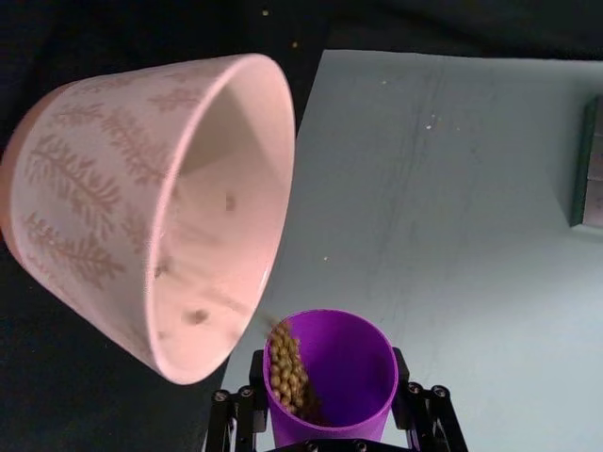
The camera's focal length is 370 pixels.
the spot at [318, 332] depth (cm) = 16.2
camera-nearest of the spot at [461, 385] and the spot at [310, 109] = spot at [461, 385]
depth to the spot at [582, 31] (cm) = 66.5
viewer distance to the spot at [64, 313] (cm) = 17.6
the spot at [310, 237] camera range (cm) = 75.9
3D dist the spot at [83, 360] to the spot at [318, 332] (cm) = 13.3
